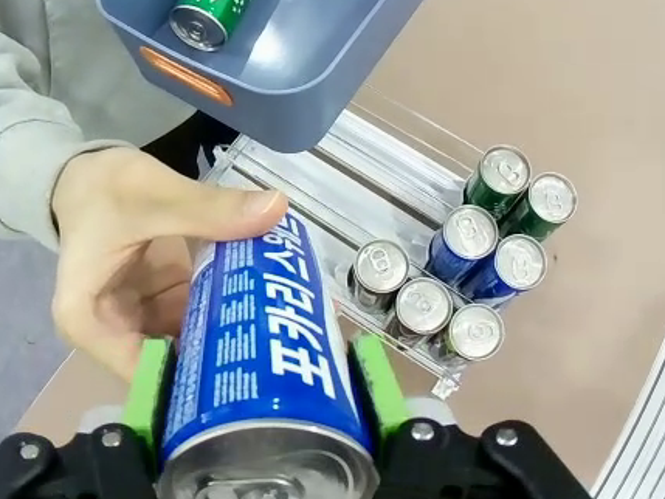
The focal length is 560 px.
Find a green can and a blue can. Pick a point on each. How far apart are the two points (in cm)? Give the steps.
Green can: at (499, 180), depth ≈ 49.9 cm
Blue can: at (465, 240), depth ≈ 48.2 cm
Offset across the image ≈ 6.9 cm
Depth offset = 49.9 - 48.2 = 1.7 cm
Distance = sqrt(offset across the image^2 + depth offset^2) = sqrt(6.9^2 + 1.7^2) = 7.1 cm
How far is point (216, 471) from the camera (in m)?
0.100
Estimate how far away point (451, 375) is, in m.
0.557
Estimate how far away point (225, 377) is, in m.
0.111
